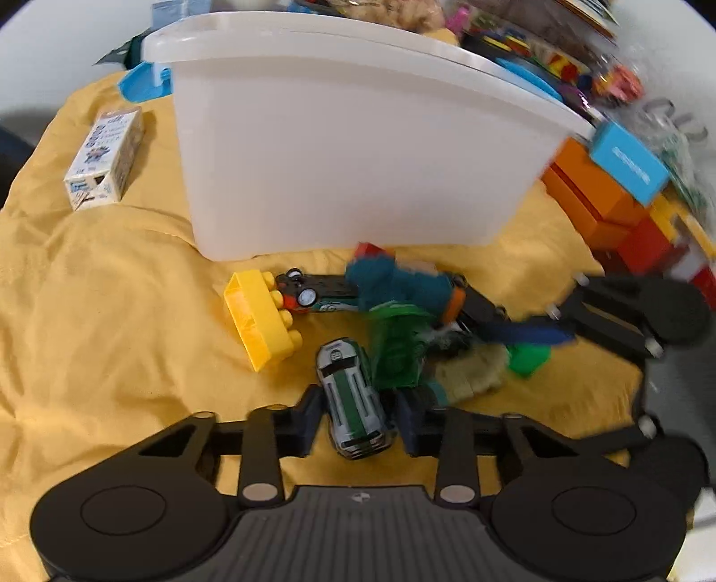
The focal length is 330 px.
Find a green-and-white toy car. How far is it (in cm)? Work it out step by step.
Position in the image: (356, 399)
Edge pixels: (329, 342), (367, 456)
Apparent size = sqrt((367 - 329)**2 + (456 - 342)**2) = 120 px
Actual size ~ 5.6 cm
Distance = focal length * actual size / apparent size = 330 * 5.6 / 120 = 15.4 cm
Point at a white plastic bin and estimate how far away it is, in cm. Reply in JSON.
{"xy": [349, 143], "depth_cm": 15.2}
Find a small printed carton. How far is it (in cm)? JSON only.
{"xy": [105, 159], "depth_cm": 19.0}
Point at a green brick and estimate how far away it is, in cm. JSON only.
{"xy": [398, 345], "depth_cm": 14.5}
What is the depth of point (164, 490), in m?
0.054
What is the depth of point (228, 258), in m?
0.198
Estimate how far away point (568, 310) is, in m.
0.156
